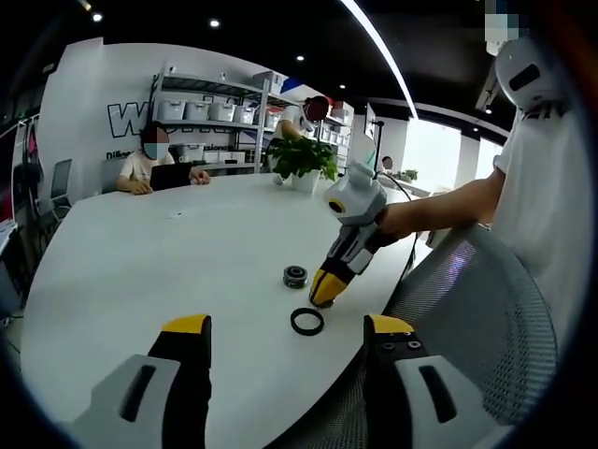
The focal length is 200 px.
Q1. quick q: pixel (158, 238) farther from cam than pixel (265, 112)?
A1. No.

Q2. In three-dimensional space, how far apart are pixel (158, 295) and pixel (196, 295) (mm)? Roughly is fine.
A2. 67 mm.

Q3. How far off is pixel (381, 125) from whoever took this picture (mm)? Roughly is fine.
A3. 1922 mm.

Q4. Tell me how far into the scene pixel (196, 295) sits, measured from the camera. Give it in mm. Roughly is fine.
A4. 266 mm.

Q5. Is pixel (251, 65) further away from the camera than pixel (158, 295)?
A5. Yes.

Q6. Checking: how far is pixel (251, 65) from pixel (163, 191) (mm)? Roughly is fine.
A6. 3202 mm.

